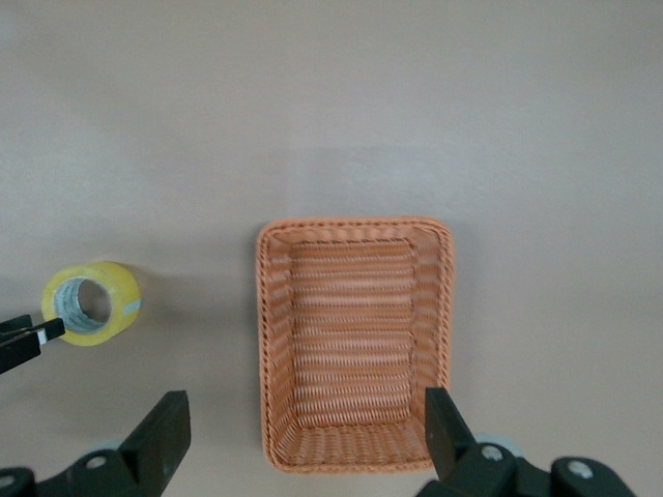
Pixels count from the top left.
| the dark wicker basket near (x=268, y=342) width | 243 mm |
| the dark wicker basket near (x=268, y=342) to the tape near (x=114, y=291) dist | 213 mm |
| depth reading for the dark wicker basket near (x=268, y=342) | 514 mm |
